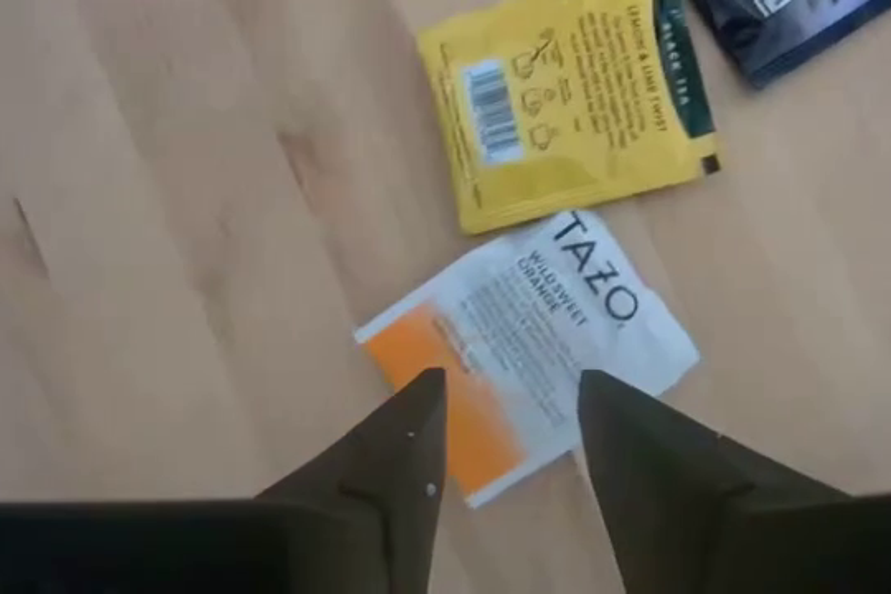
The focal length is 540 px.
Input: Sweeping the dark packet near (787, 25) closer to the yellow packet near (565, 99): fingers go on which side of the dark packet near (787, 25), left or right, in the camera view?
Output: right
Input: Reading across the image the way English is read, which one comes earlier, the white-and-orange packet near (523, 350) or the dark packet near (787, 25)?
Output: the white-and-orange packet
